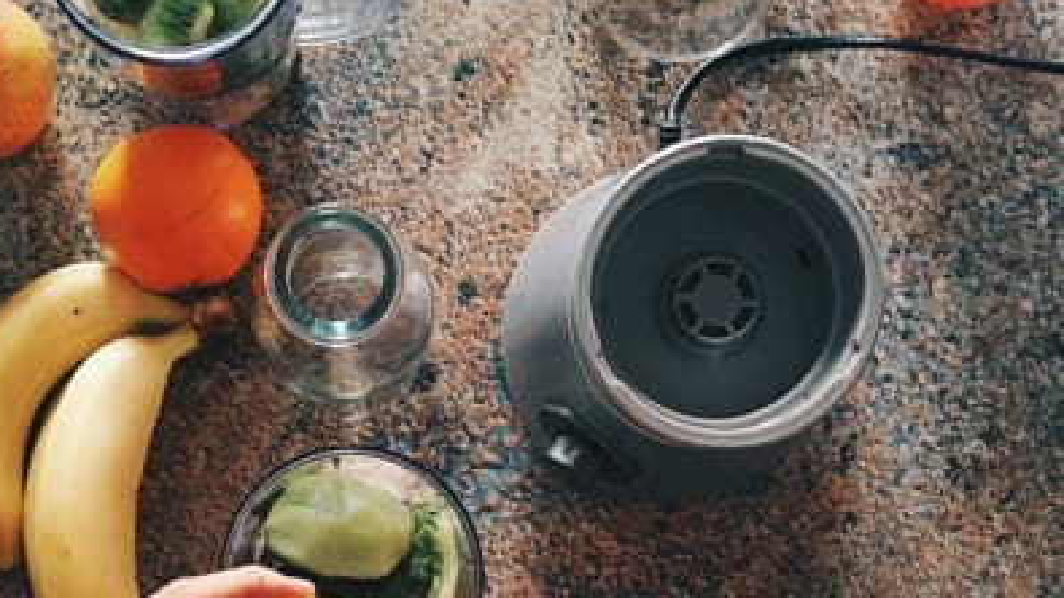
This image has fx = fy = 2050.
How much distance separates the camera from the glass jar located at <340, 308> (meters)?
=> 0.896 m
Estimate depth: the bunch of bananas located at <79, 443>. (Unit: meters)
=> 0.876 m
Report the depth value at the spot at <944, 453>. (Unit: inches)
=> 36.3 in
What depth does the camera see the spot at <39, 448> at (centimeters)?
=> 88.8 cm
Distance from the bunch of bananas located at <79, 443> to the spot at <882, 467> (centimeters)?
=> 35.5 cm
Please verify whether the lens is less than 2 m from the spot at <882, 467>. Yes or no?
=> yes
